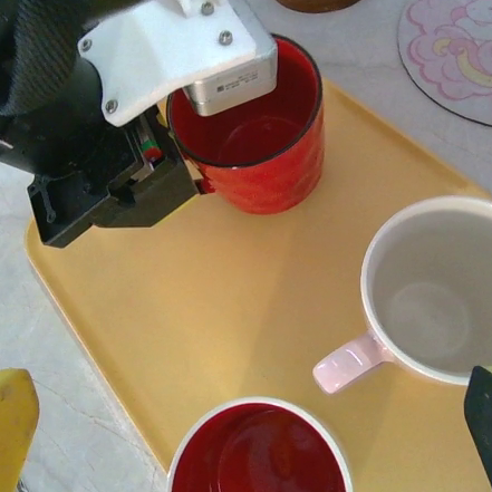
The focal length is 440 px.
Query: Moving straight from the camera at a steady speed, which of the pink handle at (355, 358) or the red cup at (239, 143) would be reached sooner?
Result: the pink handle
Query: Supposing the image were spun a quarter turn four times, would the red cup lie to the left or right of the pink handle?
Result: left
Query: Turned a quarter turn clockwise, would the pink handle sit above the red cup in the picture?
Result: no
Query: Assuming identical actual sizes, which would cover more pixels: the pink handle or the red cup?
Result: the pink handle
